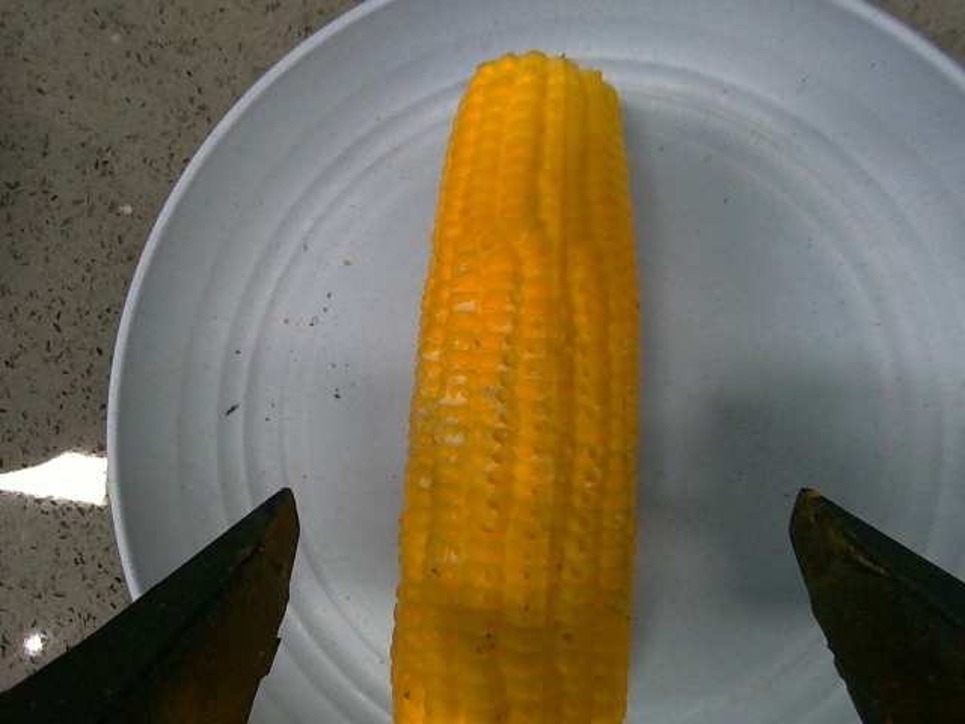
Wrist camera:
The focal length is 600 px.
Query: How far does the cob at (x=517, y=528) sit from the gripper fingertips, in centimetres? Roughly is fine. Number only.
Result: 1
